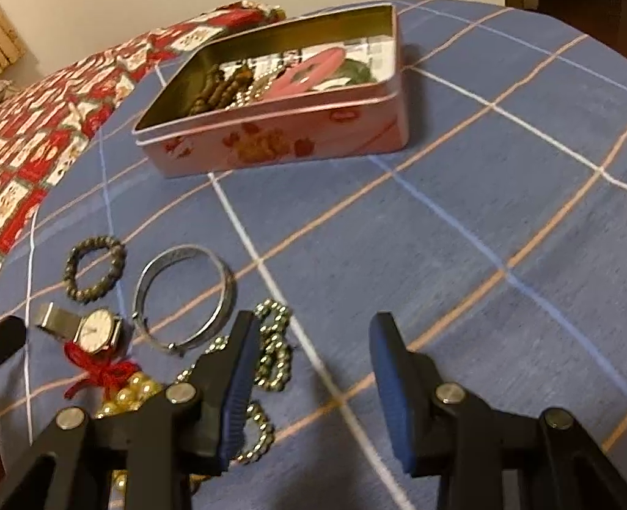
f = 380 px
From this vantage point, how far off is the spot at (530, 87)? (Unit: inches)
8.4 in
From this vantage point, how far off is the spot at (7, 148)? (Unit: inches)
23.1 in
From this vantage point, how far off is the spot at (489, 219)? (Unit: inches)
6.7 in
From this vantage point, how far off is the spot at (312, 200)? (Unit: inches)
8.4 in
